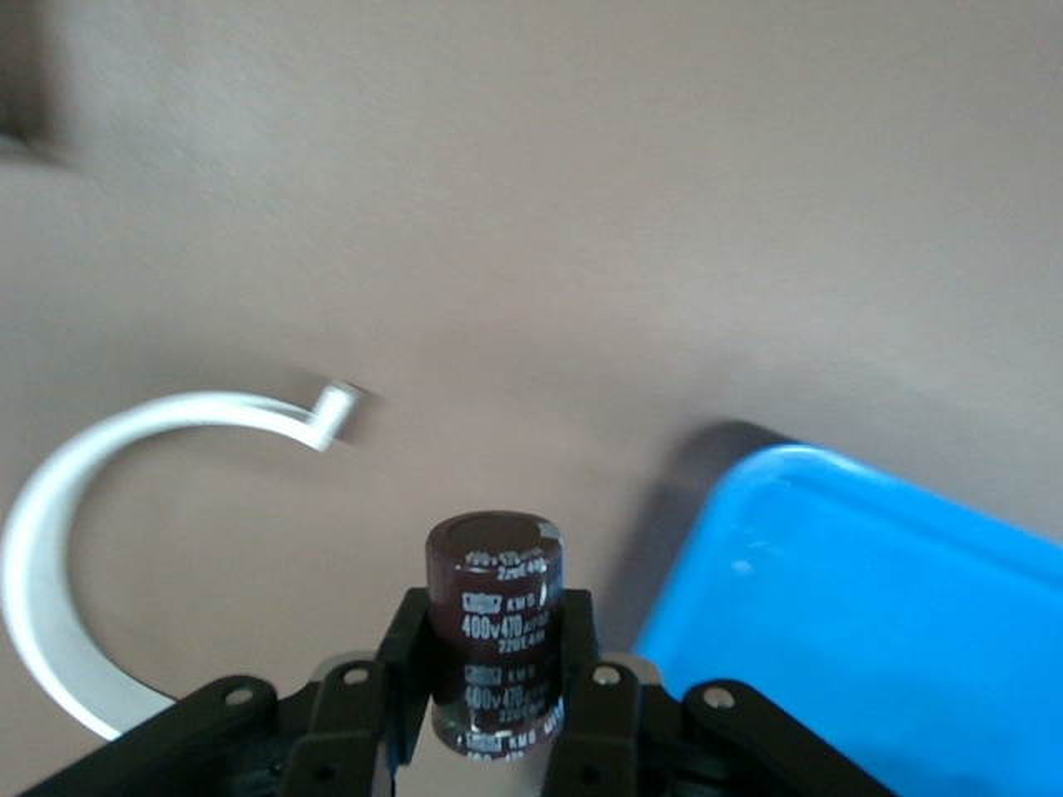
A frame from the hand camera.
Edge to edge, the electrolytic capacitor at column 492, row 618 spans 2.7cm.
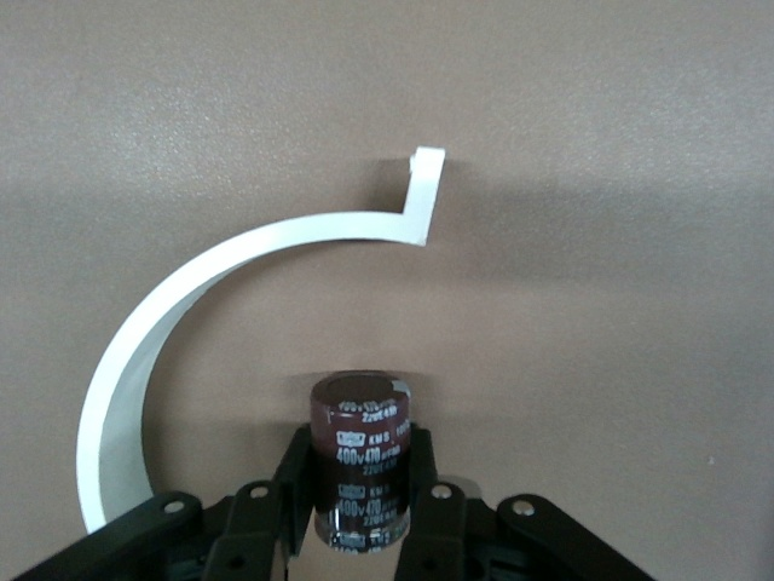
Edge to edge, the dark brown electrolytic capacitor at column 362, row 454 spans 2.7cm.
